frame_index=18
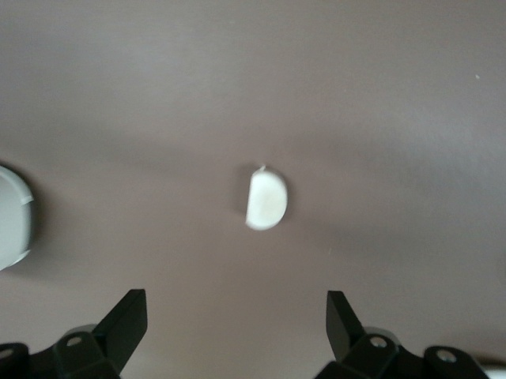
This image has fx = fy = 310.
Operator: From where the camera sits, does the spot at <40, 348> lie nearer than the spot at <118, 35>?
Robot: nope
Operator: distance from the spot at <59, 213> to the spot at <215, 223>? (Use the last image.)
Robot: about 19.9 cm
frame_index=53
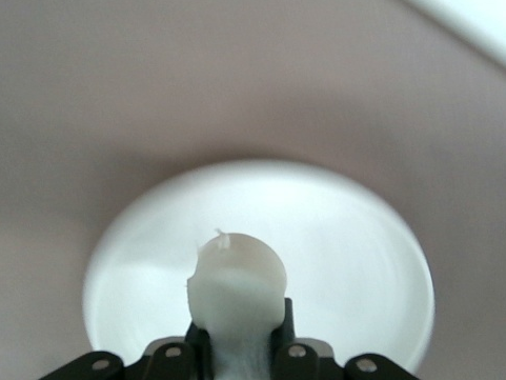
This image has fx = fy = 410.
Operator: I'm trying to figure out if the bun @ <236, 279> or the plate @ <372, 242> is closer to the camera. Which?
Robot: the bun
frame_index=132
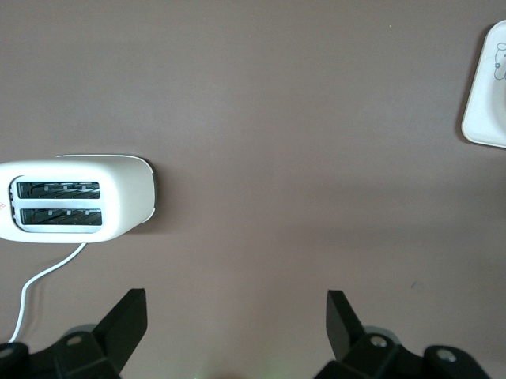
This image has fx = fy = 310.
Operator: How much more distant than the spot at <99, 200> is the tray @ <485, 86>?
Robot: about 8.9 cm
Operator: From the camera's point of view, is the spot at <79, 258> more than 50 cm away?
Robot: yep
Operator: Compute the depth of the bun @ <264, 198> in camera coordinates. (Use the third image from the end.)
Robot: about 32.7 cm
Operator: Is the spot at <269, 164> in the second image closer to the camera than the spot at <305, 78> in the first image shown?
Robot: yep
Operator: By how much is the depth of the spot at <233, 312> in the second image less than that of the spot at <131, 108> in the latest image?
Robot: 46.4 cm
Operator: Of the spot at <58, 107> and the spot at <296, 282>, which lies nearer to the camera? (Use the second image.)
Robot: the spot at <58, 107>
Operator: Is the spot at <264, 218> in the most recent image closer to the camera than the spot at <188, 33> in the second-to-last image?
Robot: nope
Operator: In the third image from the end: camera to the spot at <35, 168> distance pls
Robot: about 36.7 cm
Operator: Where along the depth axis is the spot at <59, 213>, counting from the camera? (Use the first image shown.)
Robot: about 38.2 cm
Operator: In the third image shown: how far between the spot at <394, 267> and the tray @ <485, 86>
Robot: about 38.2 cm
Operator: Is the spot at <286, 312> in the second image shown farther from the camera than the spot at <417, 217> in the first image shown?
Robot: nope
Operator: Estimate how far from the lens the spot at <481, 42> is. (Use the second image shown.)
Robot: about 19.1 cm
